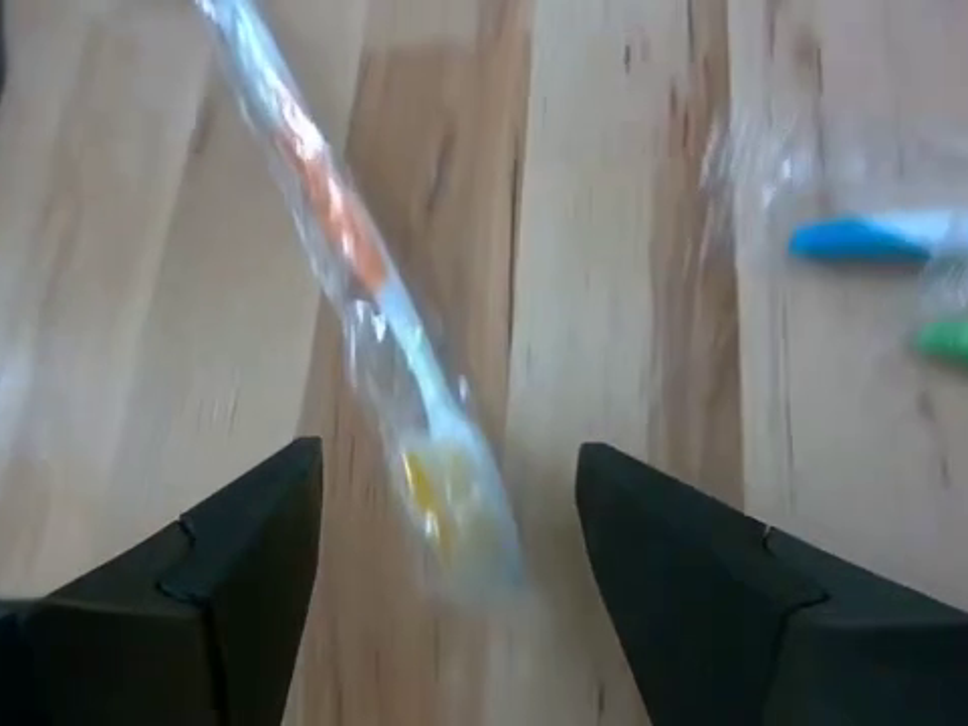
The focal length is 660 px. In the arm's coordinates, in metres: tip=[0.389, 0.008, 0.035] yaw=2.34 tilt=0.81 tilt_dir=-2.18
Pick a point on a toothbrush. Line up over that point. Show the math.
Toothbrush: pixel (910, 234)
Spot straight below the gripper: (467, 512)
Error right in the image ≈ 0.089 m
Error up in the image ≈ 0.047 m
Image right, in the arm's axes = (cos(yaw), sin(yaw)) = (cos(2.34), sin(2.34)) = (-0.696, 0.718)
Image up, in the arm's axes = (-sin(yaw), cos(yaw)) = (-0.718, -0.696)
Move = error right × image right + error up × image up = 0.089 × (-0.696, 0.718) + 0.047 × (-0.718, -0.696) = (-0.096, 0.031) m
Goal = tip + move = (0.389, 0.008) + (-0.096, 0.031) = (0.293, 0.039) m
Distance to move = √((-0.096)² + 0.031²) = 0.101 m
Lined up to begin with (within 0.02 m)? 0.101 ≥ 0.02, so no
